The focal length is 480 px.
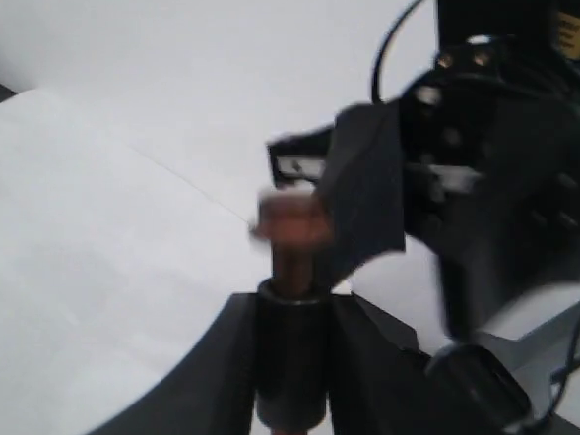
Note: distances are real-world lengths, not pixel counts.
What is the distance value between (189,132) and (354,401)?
67.8 cm

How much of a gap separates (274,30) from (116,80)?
24.6 cm

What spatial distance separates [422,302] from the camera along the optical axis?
76.7cm

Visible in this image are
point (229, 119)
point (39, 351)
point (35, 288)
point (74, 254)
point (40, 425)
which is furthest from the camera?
point (229, 119)

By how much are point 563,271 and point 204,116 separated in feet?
2.01

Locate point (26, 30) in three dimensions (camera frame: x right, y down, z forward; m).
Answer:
(-0.381, -0.271, 0.700)

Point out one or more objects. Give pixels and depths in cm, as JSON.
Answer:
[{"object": "black sleeve", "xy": [291, 356], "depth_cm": 10.7}, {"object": "copper bolt", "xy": [291, 221], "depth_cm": 10.5}]

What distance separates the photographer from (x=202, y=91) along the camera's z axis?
0.69 m

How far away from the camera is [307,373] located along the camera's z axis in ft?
0.36

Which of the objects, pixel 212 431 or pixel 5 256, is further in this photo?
pixel 5 256

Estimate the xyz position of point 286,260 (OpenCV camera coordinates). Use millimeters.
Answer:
(-1, 10, 108)

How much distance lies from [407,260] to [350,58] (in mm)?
310

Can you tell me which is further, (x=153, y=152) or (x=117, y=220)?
(x=153, y=152)

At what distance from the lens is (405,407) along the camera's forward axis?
0.07 meters

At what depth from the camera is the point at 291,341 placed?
0.11 m

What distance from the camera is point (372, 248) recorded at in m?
0.17

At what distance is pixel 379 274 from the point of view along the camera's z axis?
76.0cm

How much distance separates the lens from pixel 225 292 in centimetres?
60.4
